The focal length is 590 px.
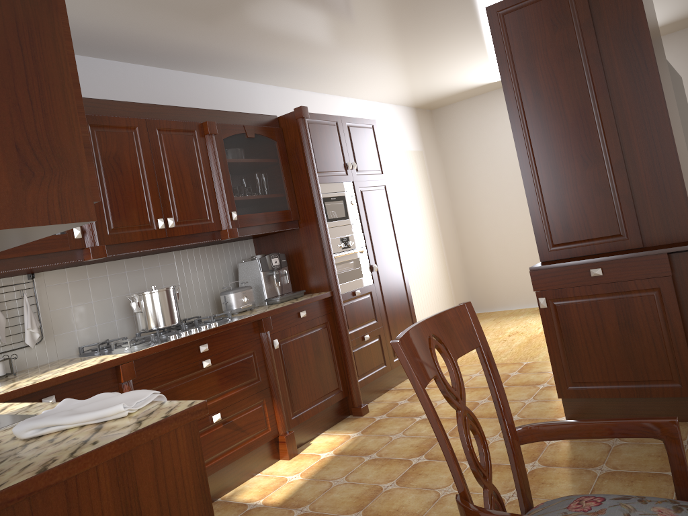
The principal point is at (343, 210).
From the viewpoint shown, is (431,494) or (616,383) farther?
(616,383)

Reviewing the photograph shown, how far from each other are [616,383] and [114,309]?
260 cm

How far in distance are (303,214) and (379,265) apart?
0.81m

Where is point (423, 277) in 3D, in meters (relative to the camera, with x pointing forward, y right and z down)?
(6.14, 0.82, 0.70)

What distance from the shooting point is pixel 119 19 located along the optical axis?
3033mm

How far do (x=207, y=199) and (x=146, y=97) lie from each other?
0.87 meters

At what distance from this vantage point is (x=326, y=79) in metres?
4.88

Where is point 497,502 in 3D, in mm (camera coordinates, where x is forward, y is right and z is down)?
(1047, 271, 515)

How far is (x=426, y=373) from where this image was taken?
39.1 inches

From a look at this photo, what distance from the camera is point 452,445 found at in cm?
299

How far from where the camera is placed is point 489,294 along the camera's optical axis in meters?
6.86

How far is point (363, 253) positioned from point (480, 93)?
3226 mm

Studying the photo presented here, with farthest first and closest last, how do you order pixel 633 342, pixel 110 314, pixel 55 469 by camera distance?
pixel 110 314, pixel 633 342, pixel 55 469

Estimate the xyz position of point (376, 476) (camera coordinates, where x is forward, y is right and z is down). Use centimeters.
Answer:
(279, 15, 125)

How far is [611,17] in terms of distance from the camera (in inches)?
113

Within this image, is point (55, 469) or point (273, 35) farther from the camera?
point (273, 35)

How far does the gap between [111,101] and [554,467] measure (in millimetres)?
2661

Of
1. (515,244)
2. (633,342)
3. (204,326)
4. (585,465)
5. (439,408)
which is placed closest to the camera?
(585,465)

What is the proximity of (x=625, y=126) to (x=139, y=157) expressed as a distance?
2.42m

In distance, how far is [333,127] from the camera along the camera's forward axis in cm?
429

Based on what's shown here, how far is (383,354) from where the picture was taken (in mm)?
4255

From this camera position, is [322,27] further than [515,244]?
No

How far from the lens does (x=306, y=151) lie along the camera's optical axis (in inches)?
153
